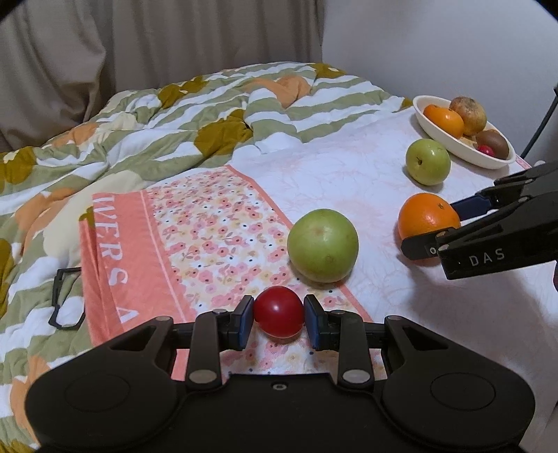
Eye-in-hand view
Using depth, how far is the spot at (x=116, y=245) from the spot at (x=237, y=44)?
A) 1338 mm
B) 862 mm
A)

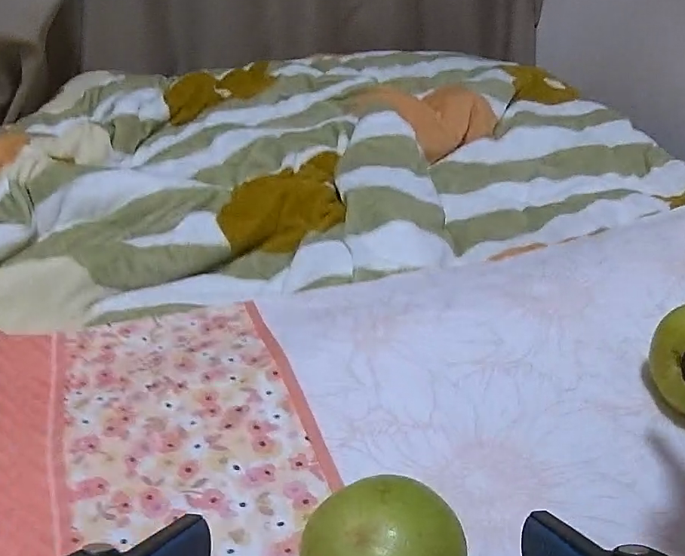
Using depth, how far is the spot at (x=266, y=447) from the spot at (x=147, y=520)?
A) 57 mm
B) 196 mm
C) 106 mm
A)

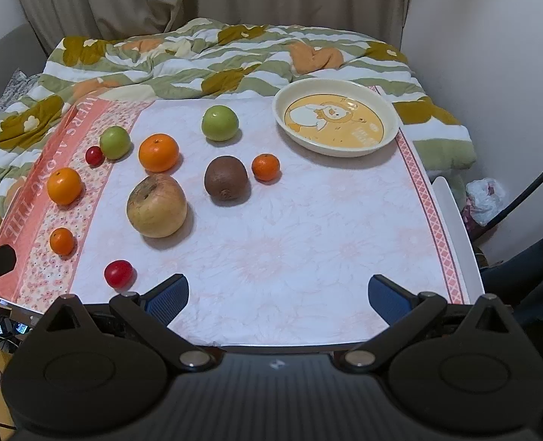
Using depth, how far is the spot at (x=370, y=19) from the spot at (x=201, y=26)?
A) 1723 mm
B) 921 mm
C) 492 mm
B)

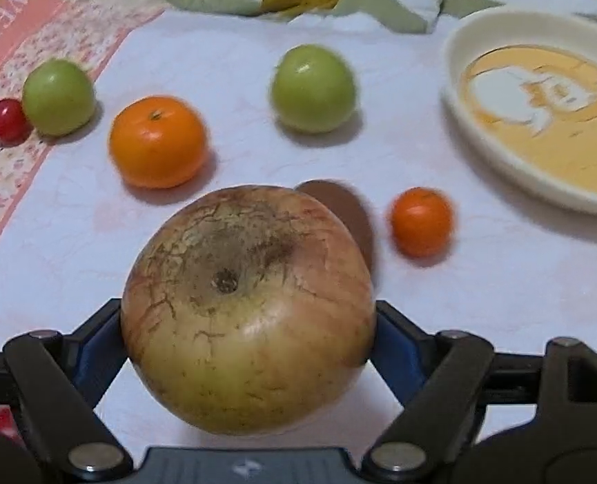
Using depth, how far is the spot at (x=299, y=99) from the spot at (x=346, y=249)?
A) 123 mm
B) 193 mm
B)

